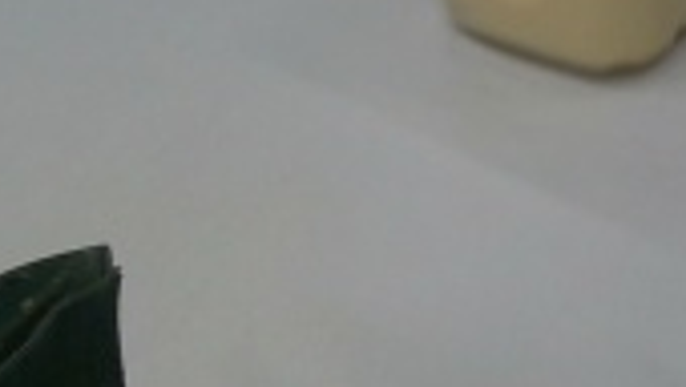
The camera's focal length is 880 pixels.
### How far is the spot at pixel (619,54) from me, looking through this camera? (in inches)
roughly 10 inches

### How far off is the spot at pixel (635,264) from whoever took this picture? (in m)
roughly 0.22 metres

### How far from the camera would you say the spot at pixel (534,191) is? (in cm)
roughly 24 centimetres

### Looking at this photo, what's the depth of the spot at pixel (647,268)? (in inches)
roughly 8 inches

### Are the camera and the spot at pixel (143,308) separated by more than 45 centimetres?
nope

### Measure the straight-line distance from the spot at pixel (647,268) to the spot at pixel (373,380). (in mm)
roughly 74 millimetres

